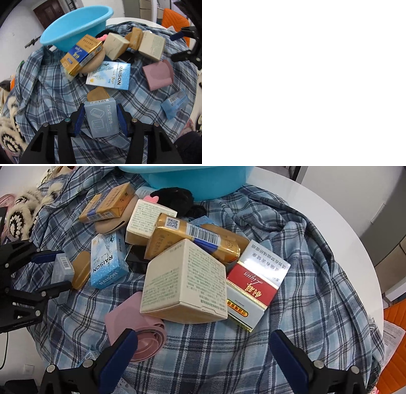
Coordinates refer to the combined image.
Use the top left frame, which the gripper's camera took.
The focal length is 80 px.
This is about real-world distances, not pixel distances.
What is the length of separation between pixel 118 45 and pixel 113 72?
0.193ft

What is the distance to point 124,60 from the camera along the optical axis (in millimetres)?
164

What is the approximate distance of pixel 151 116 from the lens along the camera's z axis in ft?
0.37

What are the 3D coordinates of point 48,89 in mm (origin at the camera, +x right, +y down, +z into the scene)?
(-132, 11, 163)

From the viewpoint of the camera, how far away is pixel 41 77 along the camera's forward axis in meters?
0.18

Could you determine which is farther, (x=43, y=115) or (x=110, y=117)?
(x=43, y=115)

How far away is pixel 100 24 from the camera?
17.7 centimetres

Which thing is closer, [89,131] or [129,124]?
[129,124]

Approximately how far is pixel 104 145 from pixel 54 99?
0.14 meters

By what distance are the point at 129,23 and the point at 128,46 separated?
220 mm

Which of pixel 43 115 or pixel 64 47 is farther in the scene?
pixel 64 47

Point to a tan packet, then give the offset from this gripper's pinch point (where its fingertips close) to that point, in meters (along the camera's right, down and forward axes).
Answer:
(97, 94), offset (-0.007, -0.016, 0.018)

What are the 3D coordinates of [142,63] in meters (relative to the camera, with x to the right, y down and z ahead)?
(0.105, -0.056, 0.172)

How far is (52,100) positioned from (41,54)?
0.18 metres

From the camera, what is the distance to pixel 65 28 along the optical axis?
0.961 feet

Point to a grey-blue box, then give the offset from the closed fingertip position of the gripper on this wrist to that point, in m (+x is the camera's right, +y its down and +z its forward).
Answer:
[102,117], offset (0.002, 0.014, -0.021)

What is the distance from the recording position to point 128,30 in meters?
0.24

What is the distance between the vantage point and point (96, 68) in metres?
0.16

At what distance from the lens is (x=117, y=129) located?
10.9 cm

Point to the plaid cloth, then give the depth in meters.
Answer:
(50, 88), 0.165 meters
